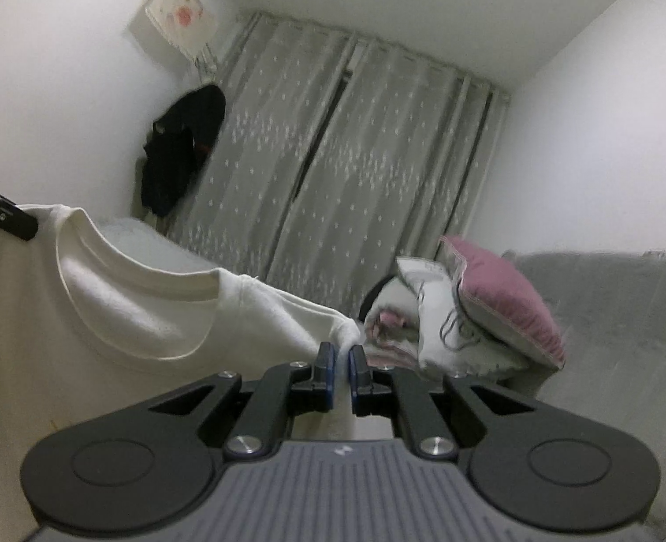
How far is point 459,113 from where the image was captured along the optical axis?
2307mm

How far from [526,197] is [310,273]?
1.601m

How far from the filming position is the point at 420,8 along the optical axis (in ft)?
5.653

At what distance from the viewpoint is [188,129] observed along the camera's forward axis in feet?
6.963

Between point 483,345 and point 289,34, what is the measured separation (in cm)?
282.8

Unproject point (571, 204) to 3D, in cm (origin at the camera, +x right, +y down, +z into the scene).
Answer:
(101.5, -28.8, 112.0)

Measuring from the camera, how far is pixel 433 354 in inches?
33.77

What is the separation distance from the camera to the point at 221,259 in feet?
8.188

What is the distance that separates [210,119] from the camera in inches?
87.86

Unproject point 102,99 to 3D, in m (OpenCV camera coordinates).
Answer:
(-1.468, -1.078, 1.492)

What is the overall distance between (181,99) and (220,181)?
2.517 feet

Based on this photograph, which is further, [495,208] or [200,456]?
[495,208]

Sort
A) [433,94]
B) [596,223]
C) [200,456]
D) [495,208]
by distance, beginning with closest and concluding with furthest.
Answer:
[200,456] → [596,223] → [495,208] → [433,94]

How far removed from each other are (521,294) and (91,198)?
2.432 m

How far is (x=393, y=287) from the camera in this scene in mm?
1252

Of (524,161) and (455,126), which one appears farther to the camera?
(455,126)

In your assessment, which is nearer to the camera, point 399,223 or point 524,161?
point 524,161

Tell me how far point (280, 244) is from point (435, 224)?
1185mm

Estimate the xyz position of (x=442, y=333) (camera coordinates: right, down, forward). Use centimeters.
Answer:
(31.2, 17.9, 89.1)

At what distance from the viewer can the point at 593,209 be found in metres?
0.952

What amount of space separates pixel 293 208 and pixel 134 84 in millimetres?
1547

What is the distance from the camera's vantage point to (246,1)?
2.129 metres

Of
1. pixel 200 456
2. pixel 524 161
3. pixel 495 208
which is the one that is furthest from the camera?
pixel 495 208
